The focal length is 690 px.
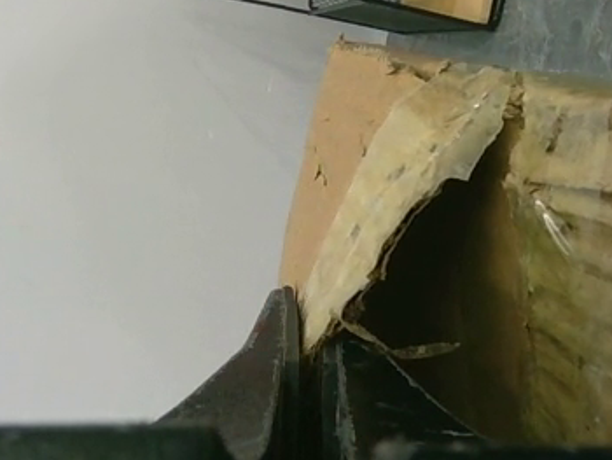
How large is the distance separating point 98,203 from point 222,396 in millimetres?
613

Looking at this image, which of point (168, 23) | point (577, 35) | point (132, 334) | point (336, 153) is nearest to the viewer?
point (336, 153)

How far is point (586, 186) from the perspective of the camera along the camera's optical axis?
9.0 centimetres

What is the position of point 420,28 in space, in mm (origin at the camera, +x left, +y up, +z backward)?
(-91, 161, -541)

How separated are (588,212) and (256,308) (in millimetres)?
653

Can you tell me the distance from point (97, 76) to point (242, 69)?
137 mm

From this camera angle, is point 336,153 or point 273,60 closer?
point 336,153

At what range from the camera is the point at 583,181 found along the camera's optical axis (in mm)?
91

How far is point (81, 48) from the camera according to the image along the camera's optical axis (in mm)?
632

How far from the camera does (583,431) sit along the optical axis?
0.09 meters

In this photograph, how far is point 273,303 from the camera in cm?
13.1

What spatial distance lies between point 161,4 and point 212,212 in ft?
0.68

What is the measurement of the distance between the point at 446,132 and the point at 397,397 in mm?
39

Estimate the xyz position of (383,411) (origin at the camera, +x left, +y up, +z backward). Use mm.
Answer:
(-9, -21, -81)

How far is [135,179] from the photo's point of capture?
67.2 cm

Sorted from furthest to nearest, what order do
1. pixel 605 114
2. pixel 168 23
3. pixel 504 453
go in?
pixel 168 23, pixel 605 114, pixel 504 453

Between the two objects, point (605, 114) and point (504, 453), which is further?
point (605, 114)

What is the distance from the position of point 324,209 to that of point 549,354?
0.218 feet

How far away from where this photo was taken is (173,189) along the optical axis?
0.68m

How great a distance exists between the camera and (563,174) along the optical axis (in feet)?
0.31

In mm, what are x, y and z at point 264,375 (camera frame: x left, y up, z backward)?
(6, -20, -94)

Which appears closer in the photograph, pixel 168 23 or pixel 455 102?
pixel 455 102

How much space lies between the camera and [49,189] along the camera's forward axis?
0.66 m
